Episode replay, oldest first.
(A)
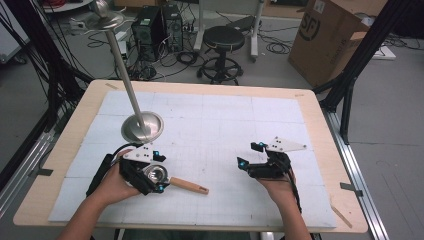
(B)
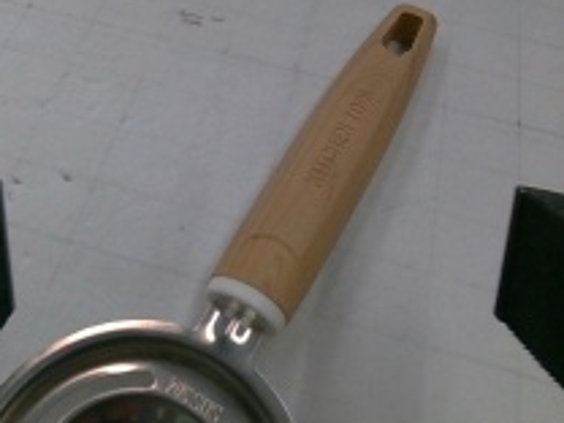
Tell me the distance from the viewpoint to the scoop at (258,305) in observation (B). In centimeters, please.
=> About 13.5cm
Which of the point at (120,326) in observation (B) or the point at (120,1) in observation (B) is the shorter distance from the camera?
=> The point at (120,326) in observation (B)
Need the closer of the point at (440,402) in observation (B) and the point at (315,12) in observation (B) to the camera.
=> The point at (440,402) in observation (B)
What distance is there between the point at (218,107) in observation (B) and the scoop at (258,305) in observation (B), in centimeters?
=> About 7.4cm
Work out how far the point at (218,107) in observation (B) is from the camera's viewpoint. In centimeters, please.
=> About 18.3cm
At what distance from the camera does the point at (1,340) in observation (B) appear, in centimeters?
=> About 13.9cm
